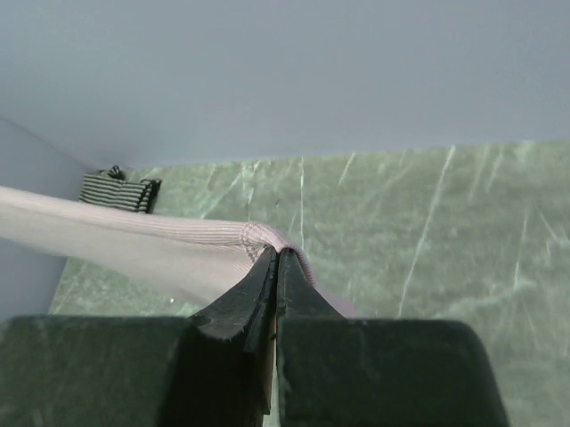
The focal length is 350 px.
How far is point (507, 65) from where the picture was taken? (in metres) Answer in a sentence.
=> Measured from the camera, point (507, 65) is 0.366 metres away.
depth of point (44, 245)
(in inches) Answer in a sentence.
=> In this image, the depth of point (44, 245) is roughly 8.3 inches.
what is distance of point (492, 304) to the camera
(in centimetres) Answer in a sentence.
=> Seen from the camera, point (492, 304) lies at a depth of 41.9 centimetres.
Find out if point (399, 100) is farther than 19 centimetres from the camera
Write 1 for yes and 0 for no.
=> 1
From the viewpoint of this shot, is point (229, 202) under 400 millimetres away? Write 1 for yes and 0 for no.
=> 0
